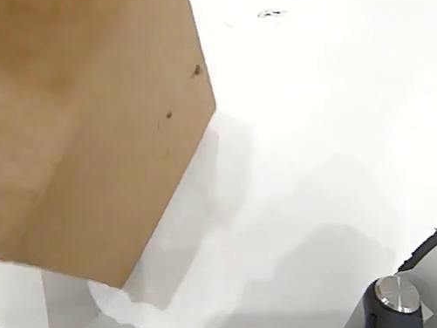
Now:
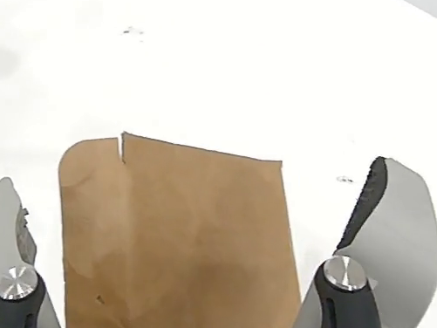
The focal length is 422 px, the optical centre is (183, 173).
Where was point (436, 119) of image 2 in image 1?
out of view
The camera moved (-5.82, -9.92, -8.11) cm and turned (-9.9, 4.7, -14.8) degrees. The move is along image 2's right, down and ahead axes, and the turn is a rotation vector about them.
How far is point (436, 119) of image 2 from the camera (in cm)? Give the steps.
Match in image 1: out of view, so can't triangulate
Depth by eye ≈ 27.7 cm
